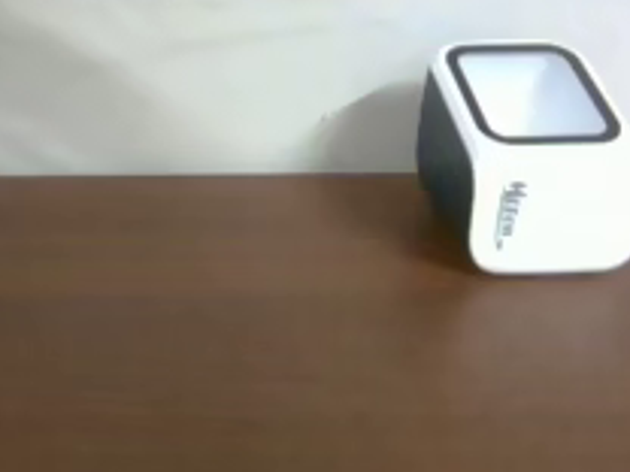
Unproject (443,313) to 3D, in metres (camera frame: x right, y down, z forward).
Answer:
(0.059, 0.038, 0.507)

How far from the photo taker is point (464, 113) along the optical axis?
1.793 ft

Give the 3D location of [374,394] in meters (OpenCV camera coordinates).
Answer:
(0.023, 0.068, 0.435)

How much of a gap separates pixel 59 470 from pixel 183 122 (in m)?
0.305

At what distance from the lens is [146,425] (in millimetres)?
396

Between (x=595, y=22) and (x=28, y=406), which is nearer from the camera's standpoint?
(x=28, y=406)

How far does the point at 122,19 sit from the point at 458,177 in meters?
0.214

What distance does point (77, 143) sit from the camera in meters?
0.614

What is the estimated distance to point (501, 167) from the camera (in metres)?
0.520

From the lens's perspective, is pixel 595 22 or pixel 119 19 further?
pixel 595 22

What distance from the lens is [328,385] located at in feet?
1.436

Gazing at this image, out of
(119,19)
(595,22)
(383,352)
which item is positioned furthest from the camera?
(595,22)

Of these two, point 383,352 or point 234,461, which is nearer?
point 234,461

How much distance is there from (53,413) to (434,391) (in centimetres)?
16.4

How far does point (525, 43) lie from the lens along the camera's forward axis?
0.601m

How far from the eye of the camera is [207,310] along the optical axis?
48.3 cm

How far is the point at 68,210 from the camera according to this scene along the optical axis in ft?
1.878

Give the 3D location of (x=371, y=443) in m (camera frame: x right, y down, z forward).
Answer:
(0.021, 0.083, 0.403)

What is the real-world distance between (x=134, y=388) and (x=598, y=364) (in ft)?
0.684

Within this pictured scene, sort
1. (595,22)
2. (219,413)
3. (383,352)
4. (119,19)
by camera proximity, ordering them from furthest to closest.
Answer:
(595,22), (119,19), (383,352), (219,413)

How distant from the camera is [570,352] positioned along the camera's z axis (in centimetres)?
48.4

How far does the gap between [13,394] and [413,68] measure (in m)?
0.340
